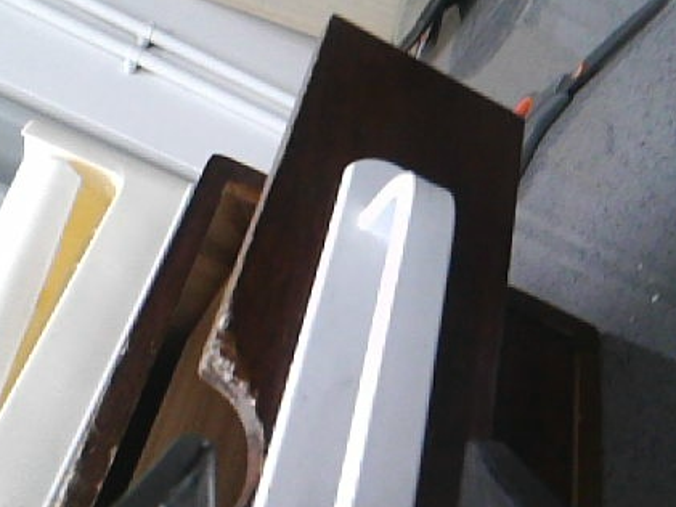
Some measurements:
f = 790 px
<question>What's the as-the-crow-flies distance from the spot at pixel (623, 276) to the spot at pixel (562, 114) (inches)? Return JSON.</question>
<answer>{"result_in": 7.9}</answer>
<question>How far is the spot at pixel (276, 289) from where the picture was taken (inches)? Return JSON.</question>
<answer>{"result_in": 7.9}</answer>
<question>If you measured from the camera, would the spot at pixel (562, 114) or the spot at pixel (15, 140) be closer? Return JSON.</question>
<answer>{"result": "spot at pixel (562, 114)"}</answer>
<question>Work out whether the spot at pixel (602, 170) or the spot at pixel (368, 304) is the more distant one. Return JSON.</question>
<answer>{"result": "spot at pixel (602, 170)"}</answer>
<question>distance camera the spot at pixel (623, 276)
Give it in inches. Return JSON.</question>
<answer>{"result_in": 15.8}</answer>
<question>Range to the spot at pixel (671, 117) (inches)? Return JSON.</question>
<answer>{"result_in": 16.6}</answer>
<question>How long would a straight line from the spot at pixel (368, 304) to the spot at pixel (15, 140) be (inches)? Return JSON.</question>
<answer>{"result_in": 33.8}</answer>
